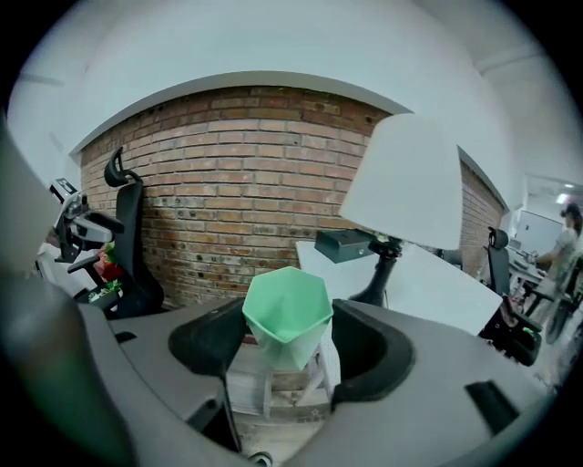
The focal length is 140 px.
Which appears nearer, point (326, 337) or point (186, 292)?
point (326, 337)

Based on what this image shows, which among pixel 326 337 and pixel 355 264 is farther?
pixel 355 264

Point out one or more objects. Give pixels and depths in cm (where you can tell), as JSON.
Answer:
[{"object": "lamp", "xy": [405, 178], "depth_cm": 13.3}, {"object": "black chair", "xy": [128, 238]}, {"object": "cup", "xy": [287, 315], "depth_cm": 11.9}]

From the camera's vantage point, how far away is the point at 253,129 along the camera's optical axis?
1.686 feet

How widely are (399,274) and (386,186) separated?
1.410 ft

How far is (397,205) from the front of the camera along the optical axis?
0.138 m

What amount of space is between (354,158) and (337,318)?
0.688 m

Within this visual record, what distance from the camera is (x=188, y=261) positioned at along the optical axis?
68.1cm

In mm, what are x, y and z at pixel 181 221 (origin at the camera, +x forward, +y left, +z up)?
(613, 561, 61)

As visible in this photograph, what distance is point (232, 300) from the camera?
8.3cm

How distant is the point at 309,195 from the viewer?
2.009ft

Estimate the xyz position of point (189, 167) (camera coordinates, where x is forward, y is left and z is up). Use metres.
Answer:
(0.541, 0.482, 0.313)

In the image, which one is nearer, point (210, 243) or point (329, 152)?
point (329, 152)

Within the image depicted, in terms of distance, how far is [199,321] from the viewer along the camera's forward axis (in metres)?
0.050

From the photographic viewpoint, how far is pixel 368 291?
0.261 meters

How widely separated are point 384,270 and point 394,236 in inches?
5.28

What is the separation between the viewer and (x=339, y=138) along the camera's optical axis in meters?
0.537

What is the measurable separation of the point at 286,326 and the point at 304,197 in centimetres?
55.8
